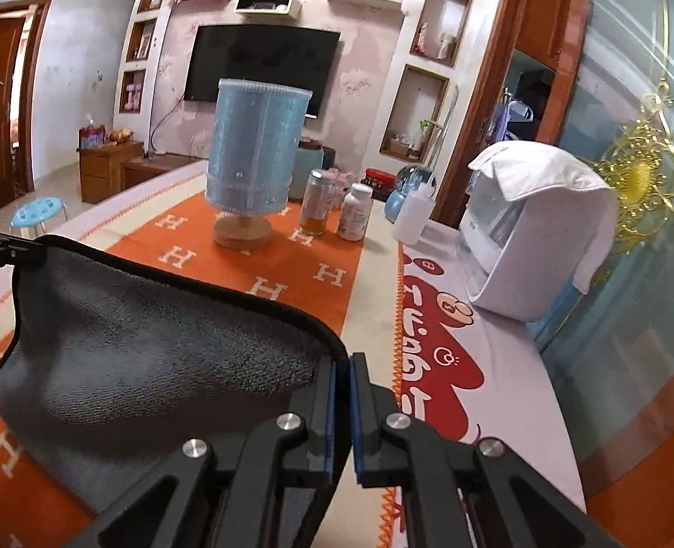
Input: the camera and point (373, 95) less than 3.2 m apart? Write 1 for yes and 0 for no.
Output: 1
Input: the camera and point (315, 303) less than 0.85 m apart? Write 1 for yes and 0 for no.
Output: 1
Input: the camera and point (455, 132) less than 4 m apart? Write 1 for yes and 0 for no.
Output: 1
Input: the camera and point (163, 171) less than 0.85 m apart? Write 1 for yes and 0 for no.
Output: 0
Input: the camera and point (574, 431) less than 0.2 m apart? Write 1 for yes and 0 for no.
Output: 0
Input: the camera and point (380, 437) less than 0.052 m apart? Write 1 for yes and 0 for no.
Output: 0
